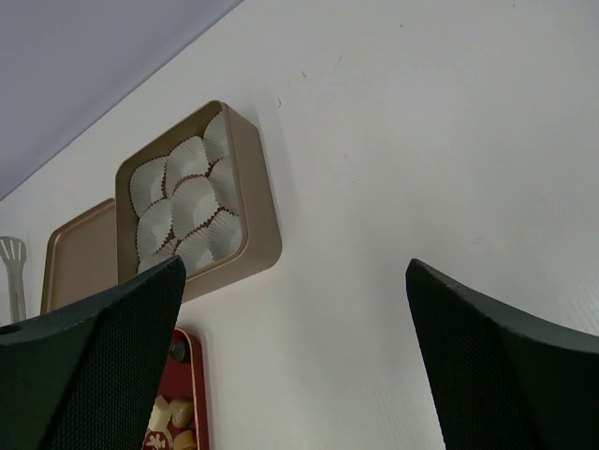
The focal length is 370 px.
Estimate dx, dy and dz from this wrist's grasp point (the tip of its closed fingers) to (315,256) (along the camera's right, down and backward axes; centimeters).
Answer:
(1.7, 1.2, -20.1)

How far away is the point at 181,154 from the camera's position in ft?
1.481

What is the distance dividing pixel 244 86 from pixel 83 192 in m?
0.345

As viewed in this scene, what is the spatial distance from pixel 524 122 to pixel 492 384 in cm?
26.6

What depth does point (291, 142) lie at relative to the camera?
1.310 ft

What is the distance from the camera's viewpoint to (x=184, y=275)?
154 millimetres

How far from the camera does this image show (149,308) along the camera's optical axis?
116 millimetres

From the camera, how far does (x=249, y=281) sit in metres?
0.383

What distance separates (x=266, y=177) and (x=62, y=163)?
0.495 metres

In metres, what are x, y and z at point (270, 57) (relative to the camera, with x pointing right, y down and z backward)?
(-0.038, -0.207, -0.452)

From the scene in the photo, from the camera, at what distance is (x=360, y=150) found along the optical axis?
13.90 inches

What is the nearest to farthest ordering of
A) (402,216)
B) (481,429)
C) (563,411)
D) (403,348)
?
(563,411)
(481,429)
(403,348)
(402,216)

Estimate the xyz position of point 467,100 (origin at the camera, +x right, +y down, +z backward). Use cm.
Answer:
(14.3, -10.6, -31.2)

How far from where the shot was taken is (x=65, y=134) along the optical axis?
681 millimetres

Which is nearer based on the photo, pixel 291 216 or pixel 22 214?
pixel 291 216

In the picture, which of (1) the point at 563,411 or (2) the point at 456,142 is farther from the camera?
(2) the point at 456,142

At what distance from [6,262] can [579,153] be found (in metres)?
0.866

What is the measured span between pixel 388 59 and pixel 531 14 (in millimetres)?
121

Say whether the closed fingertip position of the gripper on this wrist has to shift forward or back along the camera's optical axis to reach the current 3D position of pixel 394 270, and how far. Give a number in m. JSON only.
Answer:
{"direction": "forward", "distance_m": 0.159}

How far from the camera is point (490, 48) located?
1.025ft

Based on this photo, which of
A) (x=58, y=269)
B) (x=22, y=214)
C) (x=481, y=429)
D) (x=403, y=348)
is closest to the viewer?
(x=481, y=429)

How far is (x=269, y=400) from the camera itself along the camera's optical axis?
338mm

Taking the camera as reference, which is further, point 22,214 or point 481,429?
point 22,214

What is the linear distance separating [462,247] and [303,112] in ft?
0.726

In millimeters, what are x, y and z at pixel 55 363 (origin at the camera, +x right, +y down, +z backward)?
(-49, 28, -72)

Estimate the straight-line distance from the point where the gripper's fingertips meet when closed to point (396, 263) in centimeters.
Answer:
18.1

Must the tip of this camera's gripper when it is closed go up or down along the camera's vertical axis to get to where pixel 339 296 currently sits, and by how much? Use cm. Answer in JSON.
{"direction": "down", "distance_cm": 4.6}
